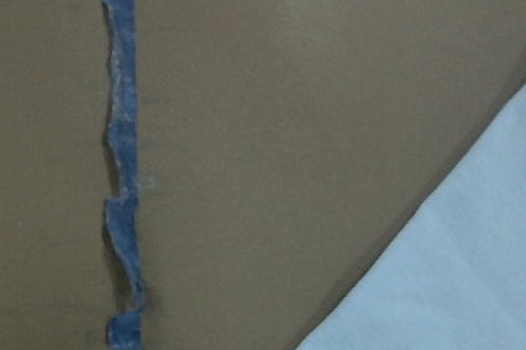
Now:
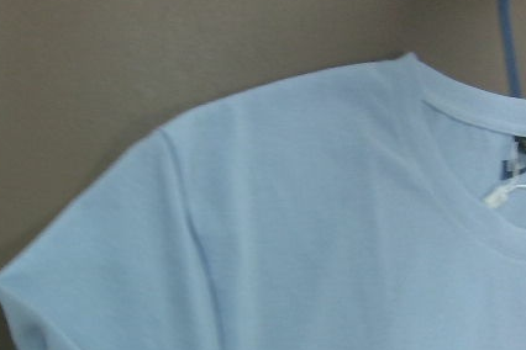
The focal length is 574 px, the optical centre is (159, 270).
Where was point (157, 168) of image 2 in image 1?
out of view
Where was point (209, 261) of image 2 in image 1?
out of view
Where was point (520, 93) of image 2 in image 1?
out of view
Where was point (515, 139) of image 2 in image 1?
out of view
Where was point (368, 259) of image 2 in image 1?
out of view
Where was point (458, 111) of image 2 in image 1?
out of view
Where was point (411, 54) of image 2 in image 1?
out of view
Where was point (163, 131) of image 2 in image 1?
out of view
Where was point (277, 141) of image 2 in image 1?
out of view
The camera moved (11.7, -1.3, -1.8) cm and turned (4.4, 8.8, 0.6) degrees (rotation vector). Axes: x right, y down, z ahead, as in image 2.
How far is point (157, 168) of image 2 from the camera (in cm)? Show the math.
In image 1: out of view, so can't triangulate
Depth by eye ≈ 24.6 cm
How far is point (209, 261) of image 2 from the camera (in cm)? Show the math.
In image 1: out of view, so can't triangulate
Depth by eye ≈ 24.7 cm
